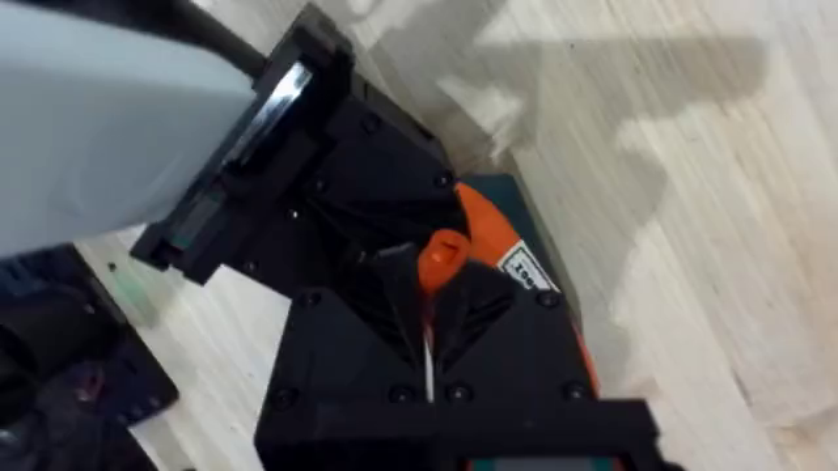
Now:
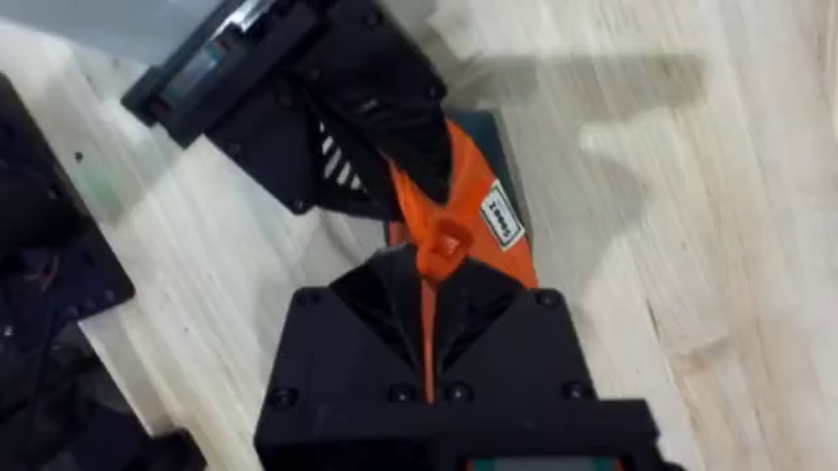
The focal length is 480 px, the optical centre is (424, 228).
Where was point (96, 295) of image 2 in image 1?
[141, 401]
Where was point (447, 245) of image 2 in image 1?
moved
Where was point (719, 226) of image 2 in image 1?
[810, 280]
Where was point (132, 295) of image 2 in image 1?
[177, 398]
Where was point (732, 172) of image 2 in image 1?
[818, 217]
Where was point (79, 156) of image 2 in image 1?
[112, 266]
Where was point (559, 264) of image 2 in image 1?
[623, 336]
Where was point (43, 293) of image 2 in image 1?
[92, 404]
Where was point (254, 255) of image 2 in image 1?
hidden
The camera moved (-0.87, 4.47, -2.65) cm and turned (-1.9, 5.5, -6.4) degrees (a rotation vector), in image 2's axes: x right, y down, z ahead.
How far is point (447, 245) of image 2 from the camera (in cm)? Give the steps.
Same point in image 1: it moved, so can't triangulate
Depth by eye ≈ 18.8 cm
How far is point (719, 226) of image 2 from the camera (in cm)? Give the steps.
Same point in image 1: (810, 280)
Lens distortion: small
Corrected for the turn = (810, 280) rotated by (1.9, -5.5, 6.4) degrees = (731, 298)
Parallax in y = 298 − 226 = 72 px
Pixels from centre = 298 − 228 = 70 px
Depth = (focal length × move down − pixels from centre × move ahead) / parallax = (480 × 4.47 − 70 × (-2.65)) / 72 = (2145.6 − (-185.5)) / 72 = 2331.1 / 72 = 32.4 cm
